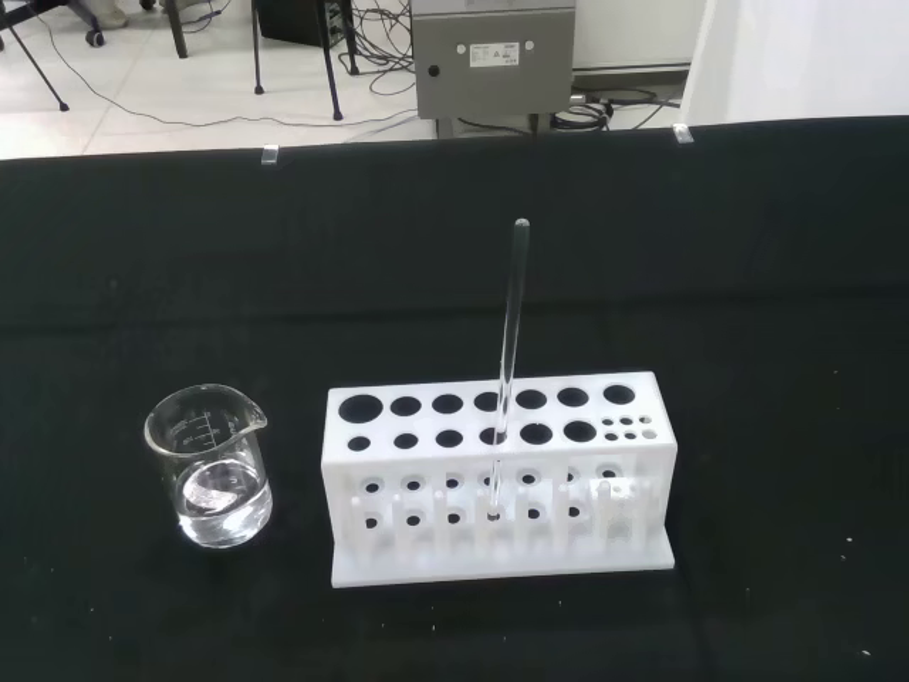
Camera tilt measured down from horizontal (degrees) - 40 degrees
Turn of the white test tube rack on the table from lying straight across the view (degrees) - 3 degrees
